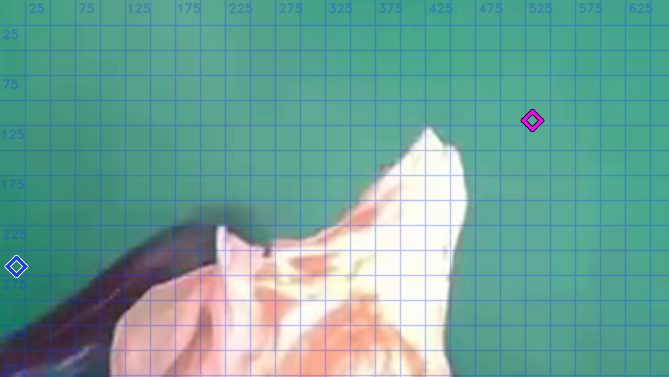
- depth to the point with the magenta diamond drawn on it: 185 mm
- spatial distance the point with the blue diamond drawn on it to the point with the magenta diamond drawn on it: 111 mm
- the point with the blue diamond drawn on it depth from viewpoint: 168 mm
